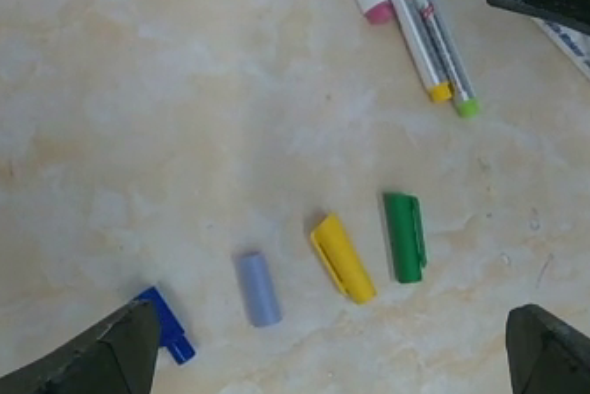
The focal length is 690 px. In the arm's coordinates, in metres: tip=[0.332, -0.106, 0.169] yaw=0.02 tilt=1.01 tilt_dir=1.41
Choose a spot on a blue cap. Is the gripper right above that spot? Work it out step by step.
Blue cap: at (260, 299)
Where the gripper would land: (244, 320)
Gap right in the image ≈ 0.006 m
Gap up in the image ≈ 0.009 m
Image right, in the arm's axes = (cos(yaw), sin(yaw)) = (cos(0.02), sin(0.02)) = (1.000, 0.020)
Image up, in the arm's axes = (-sin(yaw), cos(yaw)) = (-0.020, 1.000)
Move = gap right × image right + gap up × image up = 0.006 × (1.000, 0.020) + 0.009 × (-0.020, 1.000) = (0.006, 0.009) m
Goal = tip + move = (0.332, -0.106) + (0.006, 0.009) = (0.338, -0.097) m
Distance to move = √(0.006² + 0.009²) = 0.011 m
Lined up (within 0.02 m)? 0.011 < 0.02, so yes
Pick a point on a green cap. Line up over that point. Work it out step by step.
Green cap: at (401, 208)
Where the gripper would land: (244, 320)
Gap right in the image ≈ 0.069 m
Gap up in the image ≈ 0.050 m
Image right, in the arm's axes = (cos(yaw), sin(yaw)) = (cos(0.02), sin(0.02)) = (1.000, 0.020)
Image up, in the arm's axes = (-sin(yaw), cos(yaw)) = (-0.020, 1.000)
Move = gap right × image right + gap up × image up = 0.069 × (1.000, 0.020) + 0.050 × (-0.020, 1.000) = (0.068, 0.051) m
Goal = tip + move = (0.332, -0.106) + (0.068, 0.051) = (0.400, -0.055) m
Distance to move = √(0.068² + 0.051²) = 0.085 m
Lined up before moving (within 0.02 m)? 0.085 ≥ 0.02, so no
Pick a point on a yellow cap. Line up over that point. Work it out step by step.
Yellow cap: at (330, 241)
Where the gripper would land: (244, 320)
Gap right in the image ≈ 0.037 m
Gap up in the image ≈ 0.033 m
Image right, in the arm's axes = (cos(yaw), sin(yaw)) = (cos(0.02), sin(0.02)) = (1.000, 0.020)
Image up, in the arm's axes = (-sin(yaw), cos(yaw)) = (-0.020, 1.000)
Move = gap right × image right + gap up × image up = 0.037 × (1.000, 0.020) + 0.033 × (-0.020, 1.000) = (0.036, 0.034) m
Goal = tip + move = (0.332, -0.106) + (0.036, 0.034) = (0.368, -0.072) m
Distance to move = √(0.036² + 0.034²) = 0.050 m
Lined up before moving (within 0.02 m)? 0.050 ≥ 0.02, so no
